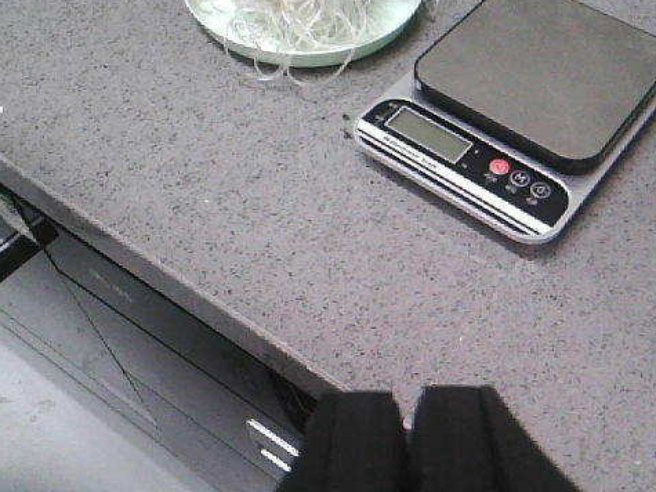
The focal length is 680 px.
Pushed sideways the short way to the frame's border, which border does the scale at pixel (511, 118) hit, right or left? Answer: Right
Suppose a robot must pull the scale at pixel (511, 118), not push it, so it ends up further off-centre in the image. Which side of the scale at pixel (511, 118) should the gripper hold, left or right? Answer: Right
